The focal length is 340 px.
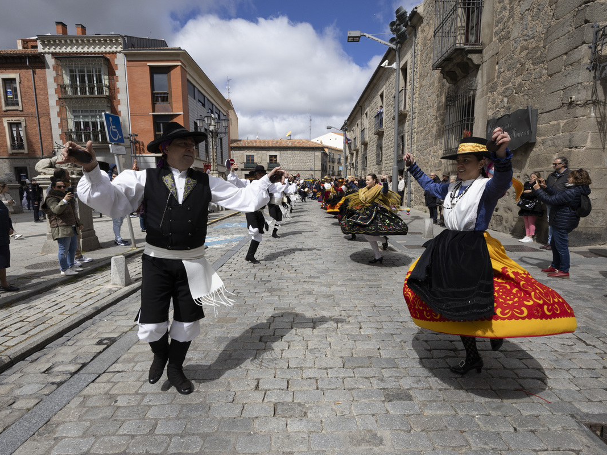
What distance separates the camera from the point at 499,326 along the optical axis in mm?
2509

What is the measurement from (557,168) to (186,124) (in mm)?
27210

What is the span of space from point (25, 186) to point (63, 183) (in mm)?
19135

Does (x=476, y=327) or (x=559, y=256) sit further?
(x=559, y=256)

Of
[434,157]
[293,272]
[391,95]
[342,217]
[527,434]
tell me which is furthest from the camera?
[391,95]

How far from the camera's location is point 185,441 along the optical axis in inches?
87.2

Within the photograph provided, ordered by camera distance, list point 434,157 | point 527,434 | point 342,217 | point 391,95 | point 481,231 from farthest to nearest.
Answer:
point 391,95 → point 434,157 → point 342,217 → point 481,231 → point 527,434

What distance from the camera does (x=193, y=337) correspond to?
2812mm

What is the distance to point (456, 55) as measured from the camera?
11.8 metres

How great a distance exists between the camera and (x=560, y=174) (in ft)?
22.0

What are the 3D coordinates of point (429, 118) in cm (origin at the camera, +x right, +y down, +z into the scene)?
(595, -517, 1608)

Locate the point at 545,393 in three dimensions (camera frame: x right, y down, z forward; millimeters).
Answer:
(1913, 1318, 2713)

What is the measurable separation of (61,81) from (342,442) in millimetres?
33617

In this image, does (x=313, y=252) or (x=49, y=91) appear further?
(x=49, y=91)

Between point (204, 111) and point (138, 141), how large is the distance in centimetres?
884

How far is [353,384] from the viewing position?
9.31 ft

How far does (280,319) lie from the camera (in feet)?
13.7

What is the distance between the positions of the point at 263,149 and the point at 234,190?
186 ft

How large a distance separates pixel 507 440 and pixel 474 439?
205 mm

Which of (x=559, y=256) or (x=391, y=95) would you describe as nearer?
(x=559, y=256)

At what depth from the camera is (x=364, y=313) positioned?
4.36 m

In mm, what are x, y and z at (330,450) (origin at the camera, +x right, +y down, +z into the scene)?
(172, 1413, 2148)

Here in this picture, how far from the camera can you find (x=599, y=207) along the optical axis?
7.89 m
